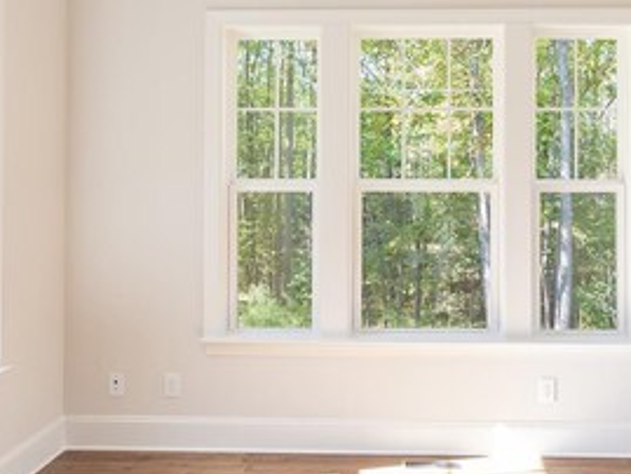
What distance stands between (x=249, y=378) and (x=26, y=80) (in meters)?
1.78

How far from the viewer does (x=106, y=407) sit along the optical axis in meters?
4.15

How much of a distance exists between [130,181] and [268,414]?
1.36 meters

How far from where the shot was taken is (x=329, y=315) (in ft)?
13.1

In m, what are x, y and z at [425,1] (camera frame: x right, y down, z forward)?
(0.55, -1.18, 3.76)

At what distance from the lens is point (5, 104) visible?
3.52 m

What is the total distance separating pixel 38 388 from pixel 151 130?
4.39 ft

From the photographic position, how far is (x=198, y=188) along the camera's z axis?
13.1 feet

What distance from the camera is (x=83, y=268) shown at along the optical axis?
4.11 meters

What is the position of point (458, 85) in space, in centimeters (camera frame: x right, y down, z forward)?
(74, -78, 389)

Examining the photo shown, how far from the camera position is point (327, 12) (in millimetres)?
3821

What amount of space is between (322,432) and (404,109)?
5.50 ft

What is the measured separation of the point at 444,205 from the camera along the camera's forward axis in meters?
3.95

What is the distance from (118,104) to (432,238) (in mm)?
1736

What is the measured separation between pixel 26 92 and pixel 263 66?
3.69 ft

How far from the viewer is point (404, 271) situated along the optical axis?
4024 millimetres

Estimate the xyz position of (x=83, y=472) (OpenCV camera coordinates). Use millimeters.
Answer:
(-1052, 1070, 3848)

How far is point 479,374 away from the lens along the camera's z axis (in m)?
3.88
